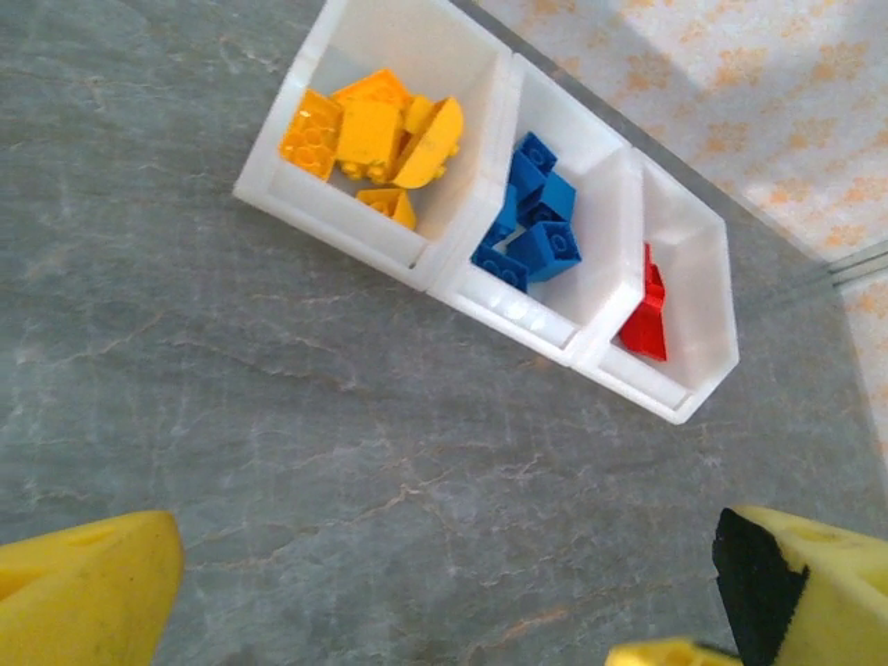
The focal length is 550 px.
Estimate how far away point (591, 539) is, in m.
0.374
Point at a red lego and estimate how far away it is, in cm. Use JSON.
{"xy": [643, 336], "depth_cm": 44.6}
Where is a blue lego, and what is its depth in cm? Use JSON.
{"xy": [547, 249], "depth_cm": 37.8}
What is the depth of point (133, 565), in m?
0.082
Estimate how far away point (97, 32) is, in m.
0.298
